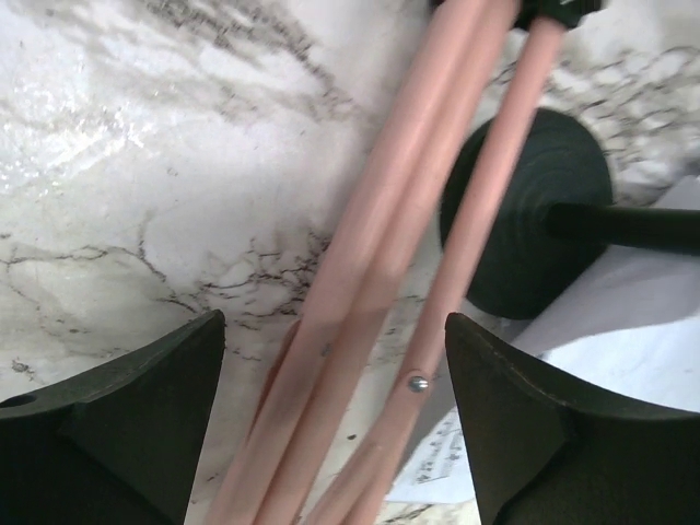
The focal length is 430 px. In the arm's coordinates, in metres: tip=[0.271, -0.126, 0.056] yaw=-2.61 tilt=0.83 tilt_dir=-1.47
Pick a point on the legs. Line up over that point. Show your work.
Legs: at (383, 273)
Where the gripper would land: (334, 322)
Offset right in the picture ~ 0.018 m
Offset up in the picture ~ 0.016 m
Picture right, in the arm's axes = (cos(yaw), sin(yaw)) = (cos(-2.61), sin(-2.61)) = (-0.862, -0.507)
Picture up, in the arm's axes = (-sin(yaw), cos(yaw)) = (0.507, -0.862)
Move = offset right * picture right + offset up * picture up = 0.018 * (-0.862, -0.507) + 0.016 * (0.507, -0.862) = (-0.007, -0.023) m
Goal = tip + move = (0.271, -0.126) + (-0.007, -0.023) = (0.264, -0.149) m
Distance to move = sqrt((-0.007)**2 + (-0.023)**2) = 0.024 m
Lined up before the move (within 0.02 m)? 0.024 >= 0.02, so no
